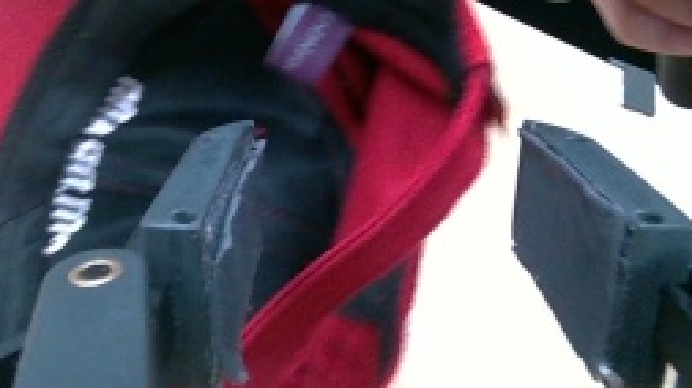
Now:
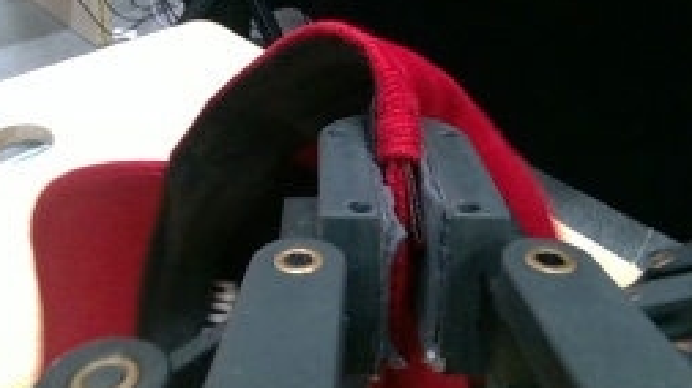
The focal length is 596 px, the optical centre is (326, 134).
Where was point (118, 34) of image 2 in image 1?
out of view
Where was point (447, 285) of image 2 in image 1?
on the gripper
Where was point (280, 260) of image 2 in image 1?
on the gripper
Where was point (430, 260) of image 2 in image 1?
on the gripper
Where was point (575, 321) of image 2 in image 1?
on the gripper
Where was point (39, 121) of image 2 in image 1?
out of view
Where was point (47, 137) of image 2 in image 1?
out of view
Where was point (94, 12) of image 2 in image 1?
out of view
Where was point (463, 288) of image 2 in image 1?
on the gripper
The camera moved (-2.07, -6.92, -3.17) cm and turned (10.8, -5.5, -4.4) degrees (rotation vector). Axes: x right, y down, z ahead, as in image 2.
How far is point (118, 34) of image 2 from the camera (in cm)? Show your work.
Match in image 1: out of view, so can't triangulate
Estimated depth ≈ 167.5 cm
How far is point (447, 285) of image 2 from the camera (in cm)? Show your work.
Match in image 1: it moves with the camera, so can't triangulate
Estimated depth ≈ 7.7 cm
